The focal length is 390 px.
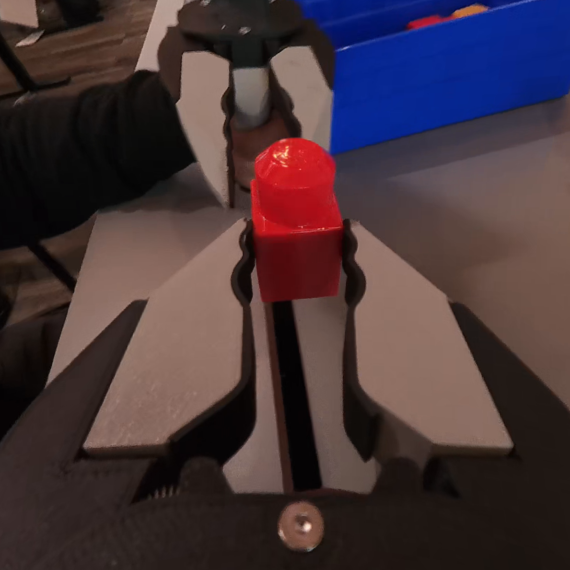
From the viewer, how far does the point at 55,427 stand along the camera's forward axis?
0.226ft

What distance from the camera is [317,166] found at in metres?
0.119

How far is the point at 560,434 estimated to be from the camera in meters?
0.065

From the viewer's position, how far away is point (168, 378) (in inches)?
3.02

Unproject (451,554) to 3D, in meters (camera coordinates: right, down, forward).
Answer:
(0.021, 0.033, 0.049)

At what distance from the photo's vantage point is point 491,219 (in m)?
0.287

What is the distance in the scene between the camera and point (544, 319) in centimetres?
23.5

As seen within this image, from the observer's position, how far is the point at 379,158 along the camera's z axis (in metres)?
0.356

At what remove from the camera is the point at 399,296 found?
94 mm

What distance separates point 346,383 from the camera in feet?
0.252

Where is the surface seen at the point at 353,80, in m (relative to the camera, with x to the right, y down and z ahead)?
(0.058, -0.171, 0.305)

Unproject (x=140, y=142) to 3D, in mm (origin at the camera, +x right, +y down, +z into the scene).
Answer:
(-123, -126, 331)
